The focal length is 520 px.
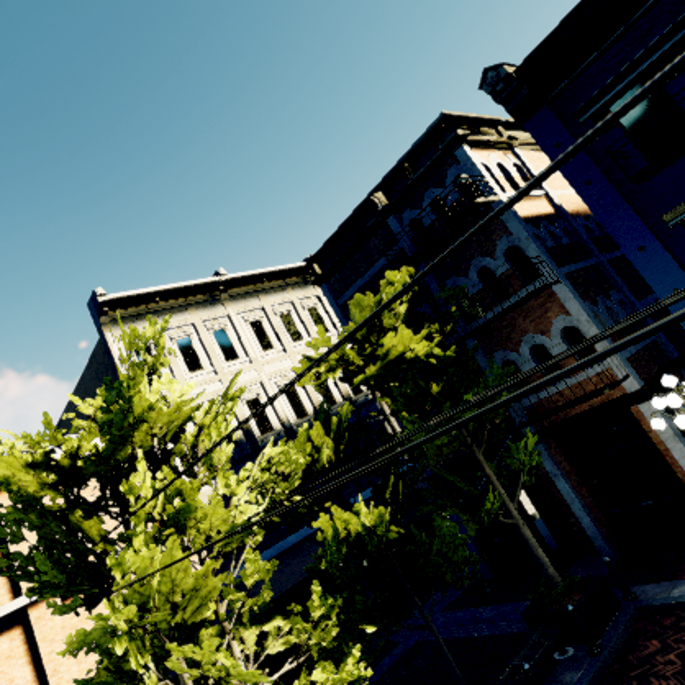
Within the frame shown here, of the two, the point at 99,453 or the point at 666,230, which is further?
the point at 666,230

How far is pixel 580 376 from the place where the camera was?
14078mm

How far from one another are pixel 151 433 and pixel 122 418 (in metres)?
0.66

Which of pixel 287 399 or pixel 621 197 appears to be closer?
pixel 621 197

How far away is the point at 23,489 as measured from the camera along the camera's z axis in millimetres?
6646

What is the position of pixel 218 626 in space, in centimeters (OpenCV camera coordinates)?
(-180, 400, 756)

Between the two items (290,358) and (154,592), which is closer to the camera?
(154,592)

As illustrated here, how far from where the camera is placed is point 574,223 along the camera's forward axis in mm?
16225

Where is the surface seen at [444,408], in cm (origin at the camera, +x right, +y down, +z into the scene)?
(196, 128, 1091)

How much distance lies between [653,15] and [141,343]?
39.7 ft

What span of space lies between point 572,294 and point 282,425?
10.7 metres

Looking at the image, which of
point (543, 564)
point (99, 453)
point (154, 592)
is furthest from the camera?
point (543, 564)

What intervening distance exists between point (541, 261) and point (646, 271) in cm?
224

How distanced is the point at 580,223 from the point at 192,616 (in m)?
15.5

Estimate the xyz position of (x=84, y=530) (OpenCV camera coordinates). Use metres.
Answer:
(-3.26, 2.34, 6.41)

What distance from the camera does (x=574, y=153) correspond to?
1.61 meters

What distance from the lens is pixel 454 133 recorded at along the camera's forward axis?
14.4m

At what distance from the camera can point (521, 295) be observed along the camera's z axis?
14.6m

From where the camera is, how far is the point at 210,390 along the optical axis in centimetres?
1840

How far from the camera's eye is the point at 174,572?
20.7 ft

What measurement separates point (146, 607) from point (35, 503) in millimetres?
2056

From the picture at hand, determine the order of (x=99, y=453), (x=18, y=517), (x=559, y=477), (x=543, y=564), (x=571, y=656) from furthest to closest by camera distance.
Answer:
(x=559, y=477) > (x=543, y=564) > (x=571, y=656) > (x=99, y=453) > (x=18, y=517)

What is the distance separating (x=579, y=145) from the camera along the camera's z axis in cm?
159
